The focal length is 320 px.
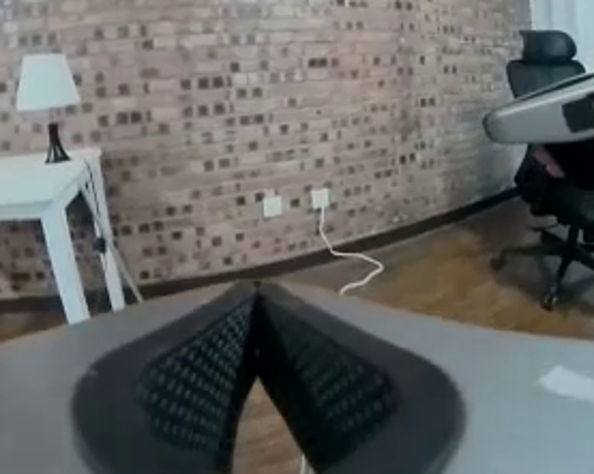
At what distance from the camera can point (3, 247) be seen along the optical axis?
114.1 centimetres

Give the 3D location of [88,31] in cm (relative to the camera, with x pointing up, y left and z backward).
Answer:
(76.1, 82.1, -92.2)

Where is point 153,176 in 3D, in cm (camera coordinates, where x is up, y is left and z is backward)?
(23.2, 61.0, -128.3)

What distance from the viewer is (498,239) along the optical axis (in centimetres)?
188.6

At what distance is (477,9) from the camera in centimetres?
162.4

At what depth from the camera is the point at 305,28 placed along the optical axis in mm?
1265

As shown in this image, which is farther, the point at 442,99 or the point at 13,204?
the point at 442,99

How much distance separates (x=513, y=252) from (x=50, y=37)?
2316mm

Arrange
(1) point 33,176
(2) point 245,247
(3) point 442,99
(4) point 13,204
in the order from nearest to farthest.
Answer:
(4) point 13,204
(1) point 33,176
(2) point 245,247
(3) point 442,99

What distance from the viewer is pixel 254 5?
1.130 meters

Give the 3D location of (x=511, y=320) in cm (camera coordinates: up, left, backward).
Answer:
(-38.5, -86.6, -128.8)

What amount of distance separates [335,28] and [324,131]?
511 mm

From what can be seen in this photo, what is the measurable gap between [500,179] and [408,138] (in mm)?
1035

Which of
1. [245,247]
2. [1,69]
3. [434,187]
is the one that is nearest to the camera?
[1,69]

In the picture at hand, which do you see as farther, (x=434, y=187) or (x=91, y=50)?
(x=434, y=187)

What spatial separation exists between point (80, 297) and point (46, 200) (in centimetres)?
30.9

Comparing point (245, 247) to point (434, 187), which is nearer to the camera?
point (245, 247)

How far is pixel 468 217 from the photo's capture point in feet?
7.178

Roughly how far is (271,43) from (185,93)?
17.62 inches

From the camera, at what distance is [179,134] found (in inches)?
49.18

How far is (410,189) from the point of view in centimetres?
188.9

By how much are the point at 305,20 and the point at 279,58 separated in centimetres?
23.1

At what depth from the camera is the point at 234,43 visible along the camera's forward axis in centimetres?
117.5
